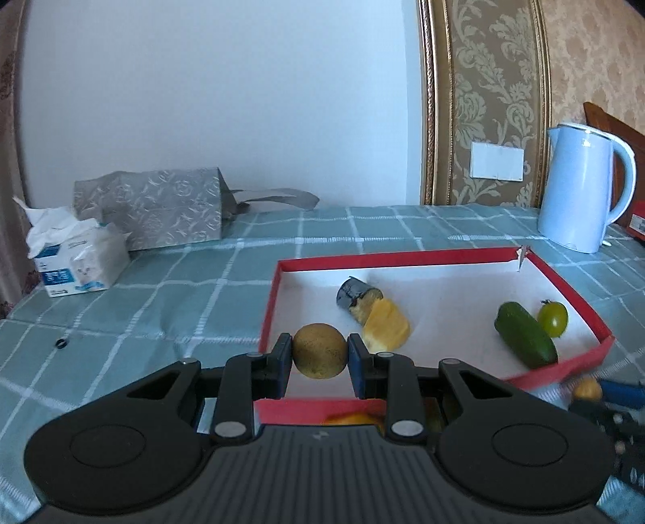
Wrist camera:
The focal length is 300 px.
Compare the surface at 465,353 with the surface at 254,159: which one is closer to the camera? the surface at 465,353
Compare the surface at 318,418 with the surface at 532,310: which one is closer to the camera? the surface at 318,418
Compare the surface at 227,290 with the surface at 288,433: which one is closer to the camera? the surface at 288,433
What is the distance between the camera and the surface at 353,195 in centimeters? about 76.7 cm
